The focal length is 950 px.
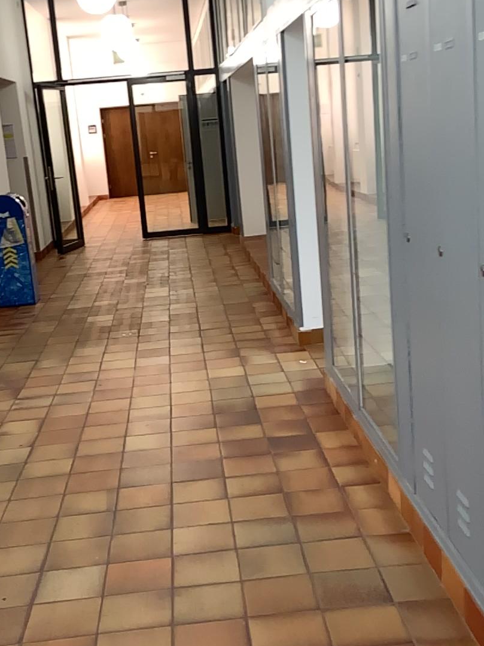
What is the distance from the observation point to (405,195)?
131 inches

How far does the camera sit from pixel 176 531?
3852mm

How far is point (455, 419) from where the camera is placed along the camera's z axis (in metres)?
3.00

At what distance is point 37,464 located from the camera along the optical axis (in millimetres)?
4718

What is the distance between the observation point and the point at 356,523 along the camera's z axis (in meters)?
3.83

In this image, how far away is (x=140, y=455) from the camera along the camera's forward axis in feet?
15.6

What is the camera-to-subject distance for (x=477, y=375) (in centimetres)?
271

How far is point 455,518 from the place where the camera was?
312cm

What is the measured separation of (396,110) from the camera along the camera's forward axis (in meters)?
3.38

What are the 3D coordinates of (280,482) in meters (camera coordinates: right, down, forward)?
(0.17, 0.72, 4.30)
